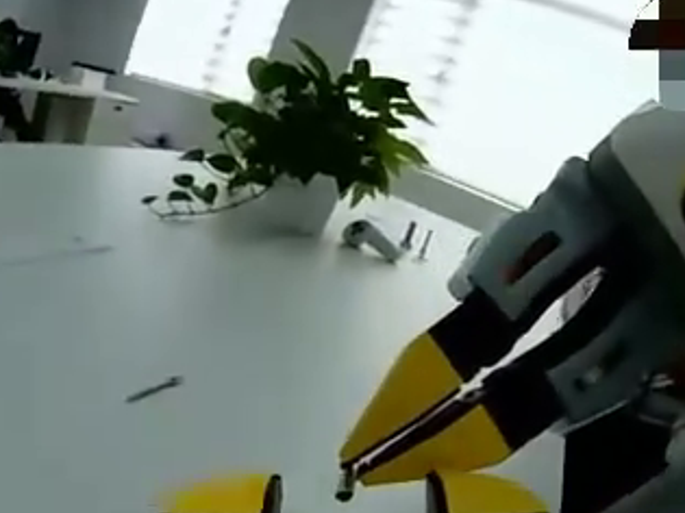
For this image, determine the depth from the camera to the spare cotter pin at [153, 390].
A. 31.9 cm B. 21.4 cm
A.
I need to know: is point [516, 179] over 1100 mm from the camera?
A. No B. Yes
B.
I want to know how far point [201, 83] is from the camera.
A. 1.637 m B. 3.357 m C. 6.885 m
B.
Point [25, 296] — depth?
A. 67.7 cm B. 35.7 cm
B.
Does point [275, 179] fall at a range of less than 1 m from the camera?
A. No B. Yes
B.
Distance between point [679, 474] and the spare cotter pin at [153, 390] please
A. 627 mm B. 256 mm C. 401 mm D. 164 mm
C.
